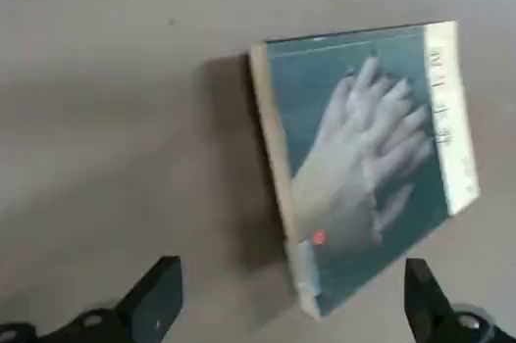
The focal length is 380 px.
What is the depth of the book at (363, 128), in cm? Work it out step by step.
Physical size ≈ 16.2 cm
Edges: (351, 33), (383, 268)
Apparent size = √((383 - 351)² + (268 - 33)²) = 237 px
Depth = focal length · physical size / apparent size = 380 · 16.2 / 237 = 26.0 cm
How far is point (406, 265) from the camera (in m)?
0.142
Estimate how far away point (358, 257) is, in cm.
24.9
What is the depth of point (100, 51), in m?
0.178
